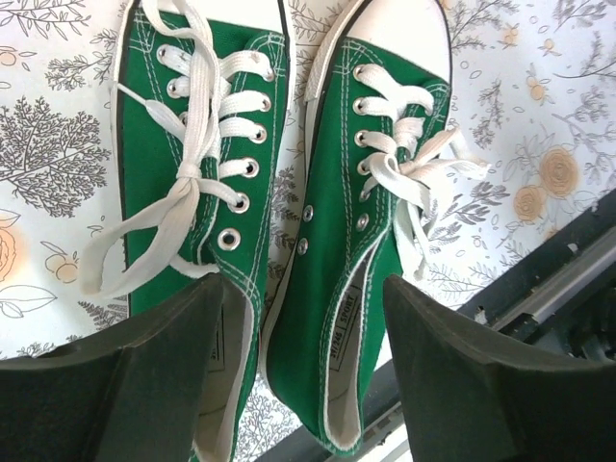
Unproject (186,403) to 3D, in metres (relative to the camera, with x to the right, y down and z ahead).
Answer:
(-0.035, 0.047, 0.105)

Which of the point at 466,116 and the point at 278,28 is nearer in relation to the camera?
the point at 278,28

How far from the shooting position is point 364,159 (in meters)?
0.195

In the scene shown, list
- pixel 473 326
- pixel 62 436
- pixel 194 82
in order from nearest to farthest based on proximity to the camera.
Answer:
pixel 62 436
pixel 473 326
pixel 194 82

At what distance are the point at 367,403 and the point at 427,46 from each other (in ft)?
0.754

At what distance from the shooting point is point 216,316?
0.458 ft

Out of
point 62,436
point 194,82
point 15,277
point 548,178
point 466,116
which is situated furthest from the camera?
point 548,178

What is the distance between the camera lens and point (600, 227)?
12.85 inches

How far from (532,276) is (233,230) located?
0.855 feet

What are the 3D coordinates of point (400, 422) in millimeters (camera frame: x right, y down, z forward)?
(62, 127, 255)

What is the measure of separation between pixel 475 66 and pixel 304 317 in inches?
8.91

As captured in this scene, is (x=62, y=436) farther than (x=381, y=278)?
No

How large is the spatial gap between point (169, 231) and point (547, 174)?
286mm

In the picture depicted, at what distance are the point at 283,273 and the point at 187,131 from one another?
0.099m

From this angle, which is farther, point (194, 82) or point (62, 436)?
point (194, 82)

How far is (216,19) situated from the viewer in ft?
0.580

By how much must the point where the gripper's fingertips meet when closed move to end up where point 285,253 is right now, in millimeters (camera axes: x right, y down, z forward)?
(-12, -8, 81)

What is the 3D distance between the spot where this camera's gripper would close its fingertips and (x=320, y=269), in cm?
3.6

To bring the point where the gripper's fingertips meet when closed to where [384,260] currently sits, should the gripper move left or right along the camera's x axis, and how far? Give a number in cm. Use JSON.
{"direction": "right", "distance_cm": 4.3}

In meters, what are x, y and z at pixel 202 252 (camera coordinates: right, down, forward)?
(-0.045, 0.007, 0.155)

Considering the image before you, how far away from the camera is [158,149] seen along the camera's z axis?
177 millimetres

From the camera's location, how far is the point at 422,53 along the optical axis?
0.698 feet

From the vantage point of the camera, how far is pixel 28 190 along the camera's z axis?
192 mm

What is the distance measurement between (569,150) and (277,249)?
25.2cm

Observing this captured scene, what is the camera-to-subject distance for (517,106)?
284mm

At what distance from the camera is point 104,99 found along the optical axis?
0.203 m

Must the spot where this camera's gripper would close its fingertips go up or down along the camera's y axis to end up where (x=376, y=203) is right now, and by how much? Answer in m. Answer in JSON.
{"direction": "up", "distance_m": 0.034}
